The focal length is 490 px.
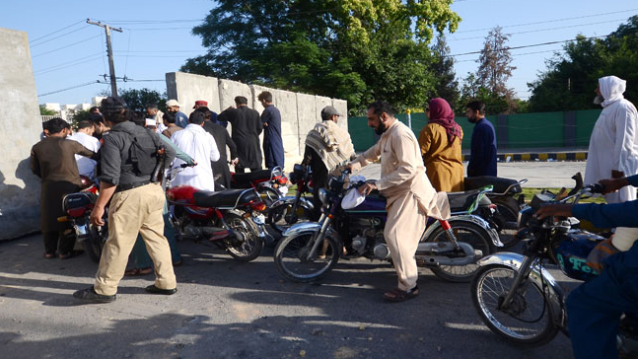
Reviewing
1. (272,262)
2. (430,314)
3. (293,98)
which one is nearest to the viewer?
(430,314)

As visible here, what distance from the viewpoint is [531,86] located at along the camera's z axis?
33.5 meters

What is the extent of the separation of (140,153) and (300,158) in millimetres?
10497

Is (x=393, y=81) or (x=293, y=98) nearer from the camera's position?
(x=293, y=98)

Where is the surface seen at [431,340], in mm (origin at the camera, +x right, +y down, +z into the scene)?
(831, 1187, 3541)

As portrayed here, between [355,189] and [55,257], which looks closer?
[355,189]

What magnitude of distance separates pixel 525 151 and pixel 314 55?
12553 mm

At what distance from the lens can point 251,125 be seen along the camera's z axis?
939cm

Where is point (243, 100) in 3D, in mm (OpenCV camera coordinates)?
(-1417, -1497, 9312)

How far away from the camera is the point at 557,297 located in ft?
9.87

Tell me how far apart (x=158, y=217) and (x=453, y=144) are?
11.4 ft

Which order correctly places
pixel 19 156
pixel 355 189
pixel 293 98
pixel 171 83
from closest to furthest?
pixel 355 189, pixel 19 156, pixel 171 83, pixel 293 98

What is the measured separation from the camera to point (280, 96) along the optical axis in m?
14.5

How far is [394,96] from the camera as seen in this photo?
28.6 m

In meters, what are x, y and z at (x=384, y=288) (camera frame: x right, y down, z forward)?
(0.64, 1.07, 4.75)

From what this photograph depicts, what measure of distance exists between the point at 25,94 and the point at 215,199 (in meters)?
4.31

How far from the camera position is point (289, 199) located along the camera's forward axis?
6646 millimetres

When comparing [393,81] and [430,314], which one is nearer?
[430,314]

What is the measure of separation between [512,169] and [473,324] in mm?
11512

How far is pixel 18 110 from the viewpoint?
7.78 metres

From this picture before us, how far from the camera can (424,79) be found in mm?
28967

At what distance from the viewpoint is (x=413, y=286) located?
14.3 ft

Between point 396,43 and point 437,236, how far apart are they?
83.8ft
